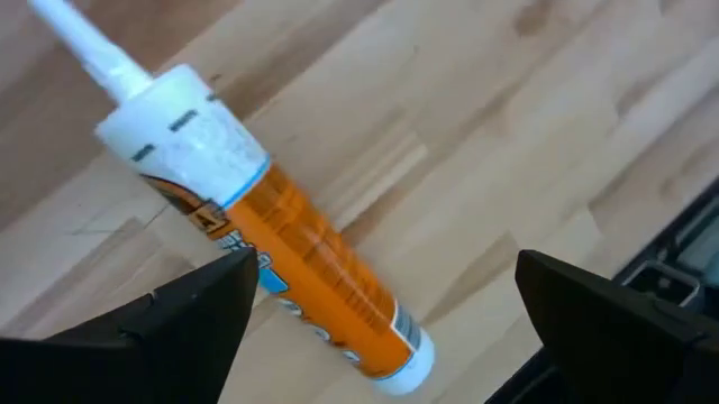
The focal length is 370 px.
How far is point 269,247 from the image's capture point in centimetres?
18.1

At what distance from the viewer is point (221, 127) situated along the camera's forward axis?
166 mm

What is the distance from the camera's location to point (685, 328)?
0.206 ft

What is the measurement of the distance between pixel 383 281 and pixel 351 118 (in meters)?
0.122

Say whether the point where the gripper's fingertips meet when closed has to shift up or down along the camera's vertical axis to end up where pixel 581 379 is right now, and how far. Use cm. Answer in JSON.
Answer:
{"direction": "down", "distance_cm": 2.0}

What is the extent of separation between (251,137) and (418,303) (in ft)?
0.615

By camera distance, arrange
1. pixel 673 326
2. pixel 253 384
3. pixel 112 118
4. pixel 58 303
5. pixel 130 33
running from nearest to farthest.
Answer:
1. pixel 673 326
2. pixel 112 118
3. pixel 130 33
4. pixel 58 303
5. pixel 253 384

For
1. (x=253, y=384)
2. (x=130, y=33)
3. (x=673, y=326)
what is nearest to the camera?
(x=673, y=326)

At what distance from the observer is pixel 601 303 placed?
74 millimetres

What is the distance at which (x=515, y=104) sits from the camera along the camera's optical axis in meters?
0.264

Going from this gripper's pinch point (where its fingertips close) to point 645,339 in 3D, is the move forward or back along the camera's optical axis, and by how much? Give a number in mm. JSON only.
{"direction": "back", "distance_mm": 45}

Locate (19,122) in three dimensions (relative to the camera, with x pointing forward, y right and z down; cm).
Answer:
(16.9, -16.0, -3.9)

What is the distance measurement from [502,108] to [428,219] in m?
0.096

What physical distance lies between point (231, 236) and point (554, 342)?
0.142 m

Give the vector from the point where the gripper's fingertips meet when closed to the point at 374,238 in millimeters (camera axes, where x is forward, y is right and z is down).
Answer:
(147, -1, 4)

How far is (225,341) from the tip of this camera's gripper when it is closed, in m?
0.051

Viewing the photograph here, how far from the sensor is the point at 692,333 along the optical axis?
6.1 centimetres

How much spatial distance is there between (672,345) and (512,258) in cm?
26.6

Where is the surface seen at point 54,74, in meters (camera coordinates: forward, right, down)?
(0.168, -0.143, -0.061)

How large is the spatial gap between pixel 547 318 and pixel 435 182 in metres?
0.175

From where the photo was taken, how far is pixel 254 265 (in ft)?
0.341

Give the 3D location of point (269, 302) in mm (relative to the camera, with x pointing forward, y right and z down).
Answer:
(243, -62, 65)

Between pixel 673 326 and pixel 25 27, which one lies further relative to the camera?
pixel 25 27

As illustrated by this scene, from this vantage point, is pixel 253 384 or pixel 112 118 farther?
pixel 253 384

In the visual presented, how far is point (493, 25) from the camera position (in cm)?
23.9

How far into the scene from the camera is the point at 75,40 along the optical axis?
0.145 m

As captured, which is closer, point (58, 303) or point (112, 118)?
point (112, 118)
